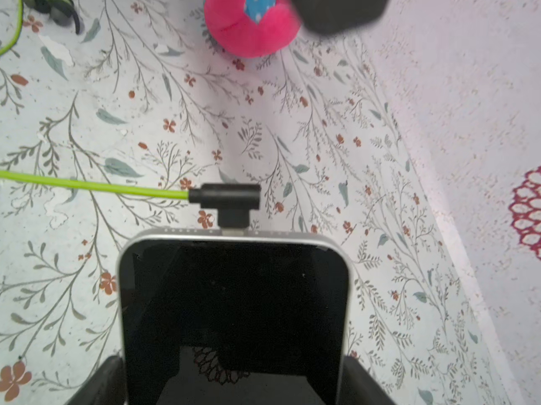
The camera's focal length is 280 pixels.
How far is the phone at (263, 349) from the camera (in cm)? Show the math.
True size ≈ 7.3 cm
Endpoints: (123, 349), (343, 349)
Apparent size = 343 - 123 = 220 px
Depth = focal length · true size / apparent size = 280 · 7.3 / 220 = 9.3 cm
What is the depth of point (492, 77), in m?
0.435
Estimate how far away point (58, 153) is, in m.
0.219
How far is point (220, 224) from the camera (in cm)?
9.6
